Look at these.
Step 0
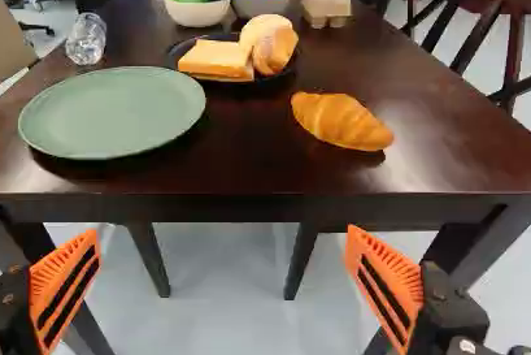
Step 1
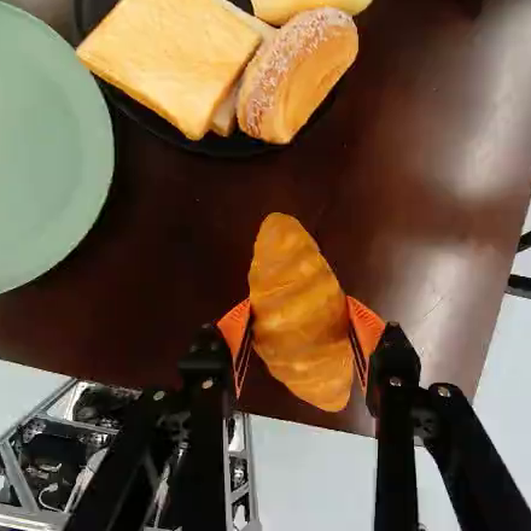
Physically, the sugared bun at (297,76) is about 12.8 cm in length.
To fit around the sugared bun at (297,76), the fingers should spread 6.7 cm.
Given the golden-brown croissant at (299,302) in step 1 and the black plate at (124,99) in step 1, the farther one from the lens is the black plate.
